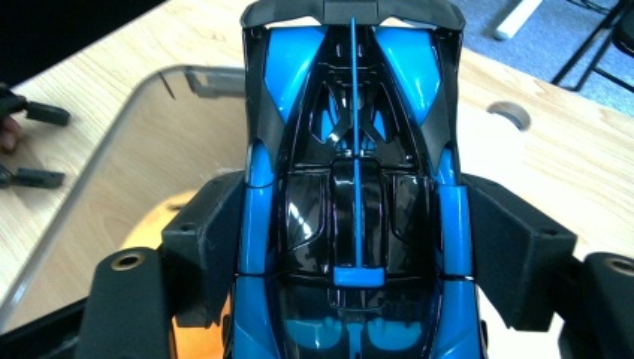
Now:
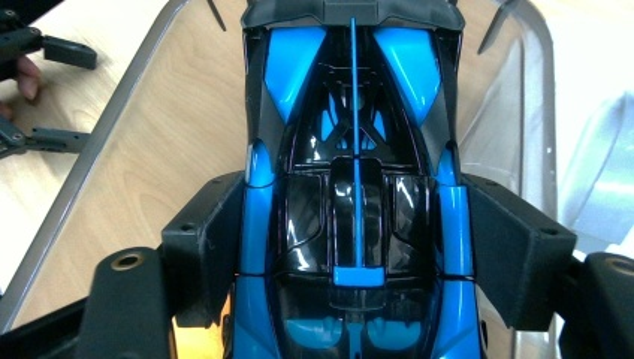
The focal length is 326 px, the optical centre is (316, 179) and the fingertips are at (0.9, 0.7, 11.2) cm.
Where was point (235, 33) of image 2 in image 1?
[184, 102]
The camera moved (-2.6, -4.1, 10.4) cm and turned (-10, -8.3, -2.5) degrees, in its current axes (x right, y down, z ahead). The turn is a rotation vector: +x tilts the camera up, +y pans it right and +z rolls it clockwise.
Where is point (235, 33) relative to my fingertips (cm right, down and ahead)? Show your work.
Match in image 1: (184, 102)
Lens distortion: small
Without the rotation = (184, 102) rotated by (10, 8.3, 2.5) degrees = (235, 39)
Parallax in y = 39 - 33 = 6 px, too small to triangulate
Depth by eye ≈ 31.4 cm
Right of the camera = (x - centre x) × depth / focal length = (235 - 316) × 31.4 / 326 = -7.8 cm
Down from the camera = (y - centre y) × depth / focal length = (33 - 179) × 31.4 / 326 = -14.1 cm
From the fingertips = (right, down, depth) - fingertips = (-7.8, -14.1, 31.4) - (0.9, 0.7, 11.2) = (-8.7, -14.8, 20.2) cm
Between the fingers? no
